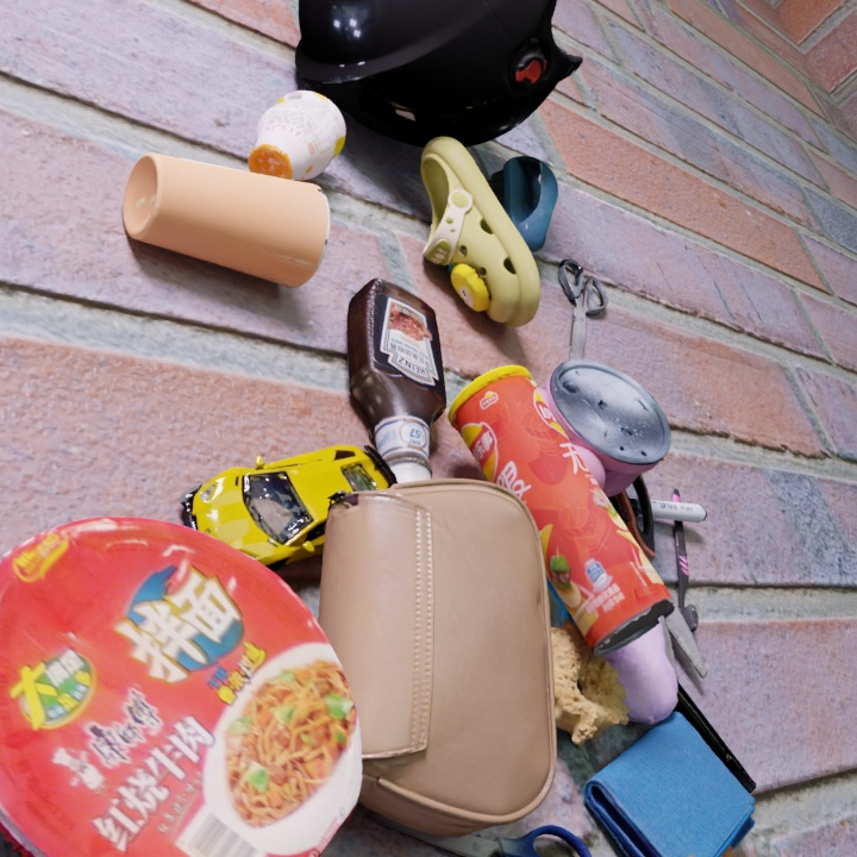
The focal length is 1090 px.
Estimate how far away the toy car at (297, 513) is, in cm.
68.2
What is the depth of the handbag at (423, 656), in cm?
64.1
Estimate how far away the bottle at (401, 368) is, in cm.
81.6
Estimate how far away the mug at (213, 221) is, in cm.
76.6
